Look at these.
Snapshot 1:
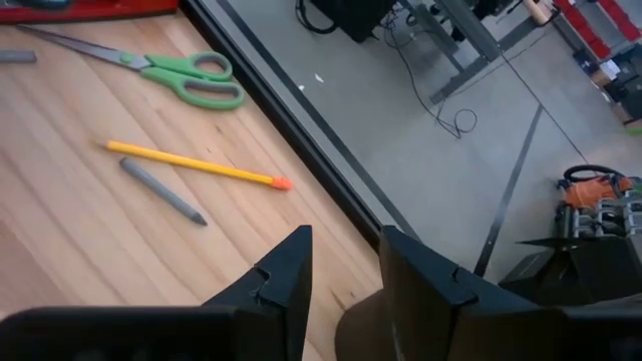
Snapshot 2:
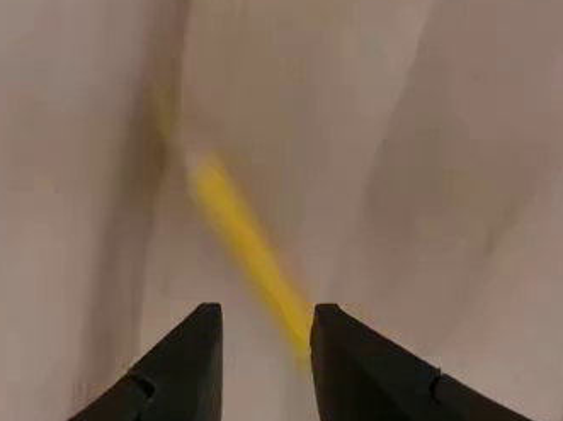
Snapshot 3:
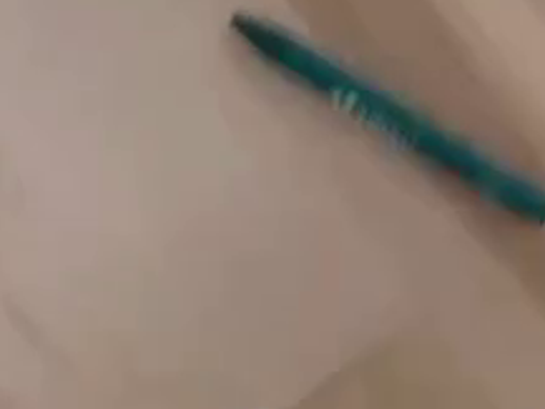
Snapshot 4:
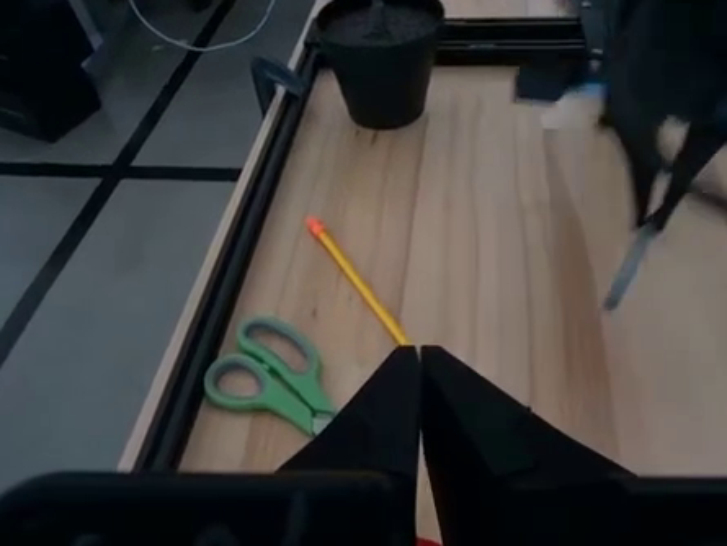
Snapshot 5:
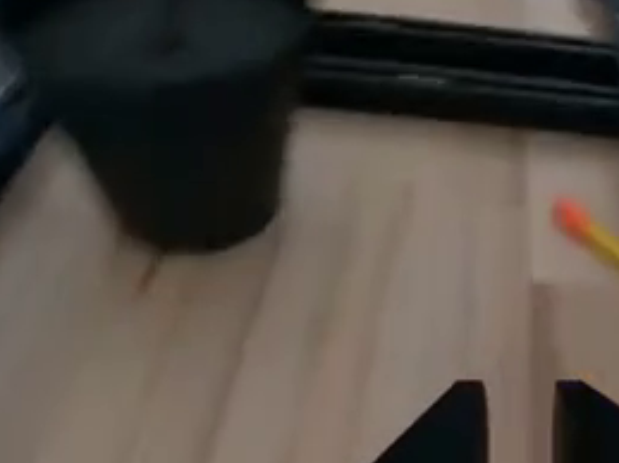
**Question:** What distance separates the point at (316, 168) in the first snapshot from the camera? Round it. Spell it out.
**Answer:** thirty-eight centimetres

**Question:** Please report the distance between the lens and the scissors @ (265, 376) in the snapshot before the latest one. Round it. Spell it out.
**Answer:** thirty-six centimetres

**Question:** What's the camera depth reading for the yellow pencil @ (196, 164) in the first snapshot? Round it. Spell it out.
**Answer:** thirty-one centimetres

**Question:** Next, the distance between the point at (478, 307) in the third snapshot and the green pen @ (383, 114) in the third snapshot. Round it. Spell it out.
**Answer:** five centimetres

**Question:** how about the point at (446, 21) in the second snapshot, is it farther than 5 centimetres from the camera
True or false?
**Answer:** true

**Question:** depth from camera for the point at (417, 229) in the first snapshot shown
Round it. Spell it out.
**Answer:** one hundred seventy-seven centimetres

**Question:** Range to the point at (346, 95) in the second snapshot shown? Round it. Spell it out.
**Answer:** twelve centimetres

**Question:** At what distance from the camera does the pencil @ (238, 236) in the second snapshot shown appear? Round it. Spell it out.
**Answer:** twelve centimetres

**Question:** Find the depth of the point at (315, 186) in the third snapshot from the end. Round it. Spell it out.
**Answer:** twenty centimetres

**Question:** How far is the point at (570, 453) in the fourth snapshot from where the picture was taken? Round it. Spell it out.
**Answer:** six centimetres

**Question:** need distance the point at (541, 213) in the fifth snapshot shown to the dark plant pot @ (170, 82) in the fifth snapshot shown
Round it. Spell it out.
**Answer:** eighteen centimetres

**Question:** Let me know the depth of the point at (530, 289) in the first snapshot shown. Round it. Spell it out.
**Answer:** one hundred eighty-one centimetres

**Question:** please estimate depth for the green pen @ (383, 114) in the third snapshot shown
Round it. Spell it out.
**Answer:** twenty centimetres

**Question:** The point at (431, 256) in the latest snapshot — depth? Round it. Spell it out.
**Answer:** thirty-five centimetres

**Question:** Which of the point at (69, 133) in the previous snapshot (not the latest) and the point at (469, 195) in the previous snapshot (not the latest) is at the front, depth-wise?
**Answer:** the point at (469, 195) in the previous snapshot (not the latest)

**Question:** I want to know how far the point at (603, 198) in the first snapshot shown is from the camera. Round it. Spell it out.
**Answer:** two hundred sixty centimetres

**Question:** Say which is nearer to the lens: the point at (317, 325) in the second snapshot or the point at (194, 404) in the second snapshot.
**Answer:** the point at (194, 404) in the second snapshot

